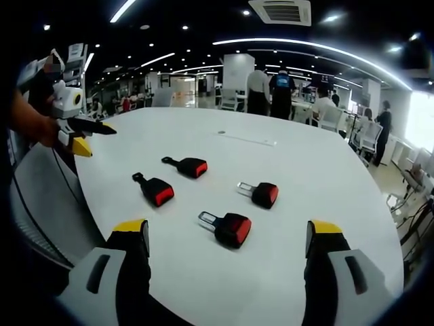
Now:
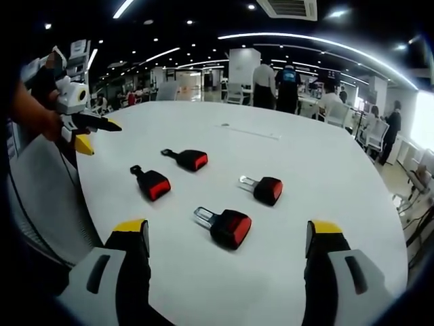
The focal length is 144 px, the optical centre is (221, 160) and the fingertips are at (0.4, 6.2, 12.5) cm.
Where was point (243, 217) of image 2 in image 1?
[244, 219]
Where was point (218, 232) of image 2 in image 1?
[222, 233]
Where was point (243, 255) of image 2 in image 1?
[245, 254]
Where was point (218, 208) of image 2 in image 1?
[220, 212]
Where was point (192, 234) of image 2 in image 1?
[197, 236]
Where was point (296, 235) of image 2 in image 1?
[294, 236]
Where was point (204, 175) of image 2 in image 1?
[204, 182]
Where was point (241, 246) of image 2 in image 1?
[242, 246]
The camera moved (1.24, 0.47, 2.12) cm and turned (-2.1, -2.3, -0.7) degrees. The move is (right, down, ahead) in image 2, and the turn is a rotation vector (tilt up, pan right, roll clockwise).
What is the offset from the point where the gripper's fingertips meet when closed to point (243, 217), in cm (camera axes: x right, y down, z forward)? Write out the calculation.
Same point in image 1: (244, 219)
Lens distortion: small
With the camera's turn undone = (244, 219) rotated by (2.1, 2.3, 0.7) degrees = (249, 214)
Disparity in x = 249 − 243 = 6 px, too small to triangulate
Estimated depth ≈ 19.1 cm
Right of the camera ≈ 3.2 cm
Down from the camera ≈ 8.2 cm
Offset = (right, down, depth) − fingertips = (3.2, 8.2, 19.1) − (0.4, 6.2, 12.5) = (2.8, 2.0, 6.6) cm
Between the fingers? no
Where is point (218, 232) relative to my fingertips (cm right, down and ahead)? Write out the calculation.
Same point in image 1: (222, 233)
Lens distortion: small
With the camera's turn undone = (222, 233) rotated by (2.1, 2.3, 0.7) degrees = (227, 227)
Disparity in x = 227 − 218 = 9 px, too small to triangulate
Estimated depth ≈ 17.7 cm
Right of the camera ≈ -0.4 cm
Down from the camera ≈ 9.9 cm
Offset = (right, down, depth) − fingertips = (-0.4, 9.9, 17.7) − (0.4, 6.2, 12.5) = (-0.8, 3.7, 5.2) cm
Between the fingers? no
